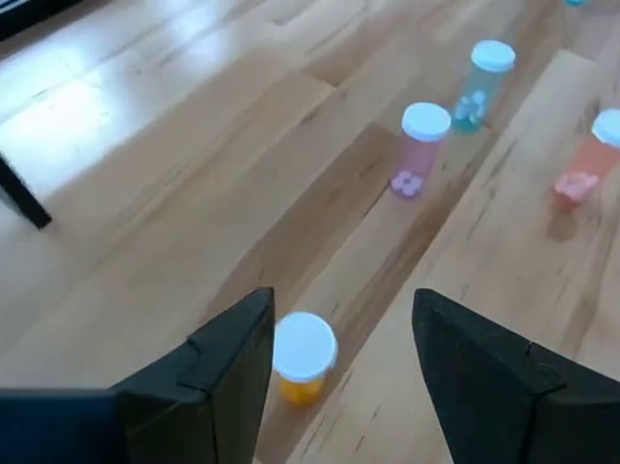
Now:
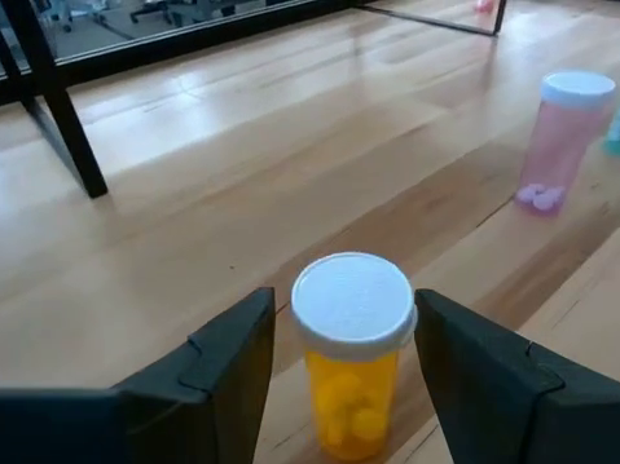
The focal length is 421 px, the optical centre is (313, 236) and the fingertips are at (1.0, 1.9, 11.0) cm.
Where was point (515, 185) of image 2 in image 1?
[390, 174]
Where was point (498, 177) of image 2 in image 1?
[378, 165]
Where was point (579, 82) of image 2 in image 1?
[428, 120]
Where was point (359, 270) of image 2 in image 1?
[297, 326]
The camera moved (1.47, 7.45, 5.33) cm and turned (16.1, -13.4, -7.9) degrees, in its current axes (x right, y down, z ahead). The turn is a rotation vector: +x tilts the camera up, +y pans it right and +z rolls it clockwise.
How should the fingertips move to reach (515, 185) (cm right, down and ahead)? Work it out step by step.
Match in image 1: (390, 174)
Lens distortion: small
Without the rotation = (390, 174) rotated by (-16.1, 13.4, 7.9) degrees = (499, 312)
Parallax in y = 312 - 185 = 127 px
Pixels from centre = 312 - 236 = 76 px
Depth = (focal length · move down - pixels from centre · move ahead) / parallax = (421 · 7.45 - 76 · 5.33) / 127 = (3136.45 - 405.08) / 127 = 2731.37 / 127 = 21.5 cm
Right of the camera = (x - centre x) · depth / focal length = (515 - 313) · 21.5 / 421 = 10.3 cm
Down from the camera = (y - centre y) · depth / focal length = (185 - 236) · 21.5 / 421 = -2.6 cm
Offset = (right, down, depth) - fingertips = (10.3, -2.6, 21.5) - (1.0, 1.9, 11.0) = (9.3, -4.5, 10.5) cm
Between the fingers? no
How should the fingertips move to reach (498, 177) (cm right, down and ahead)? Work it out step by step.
Match in image 1: (378, 165)
Lens distortion: small
Without the rotation = (378, 165) rotated by (-16.1, 13.4, 7.9) degrees = (486, 301)
Parallax in y = 301 - 177 = 124 px
Pixels from centre = 301 - 236 = 65 px
Depth = (focal length · move down - pixels from centre · move ahead) / parallax = (421 · 7.45 - 65 · 5.33) / 124 = (3136.45 - 346.45) / 124 = 2790 / 124 = 22.5 cm
Right of the camera = (x - centre x) · depth / focal length = (498 - 313) · 22.5 / 421 = 9.9 cm
Down from the camera = (y - centre y) · depth / focal length = (177 - 236) · 22.5 / 421 = -3.2 cm
Offset = (right, down, depth) - fingertips = (9.9, -3.2, 22.5) - (1.0, 1.9, 11.0) = (8.9, -5.1, 11.5) cm
Between the fingers? no
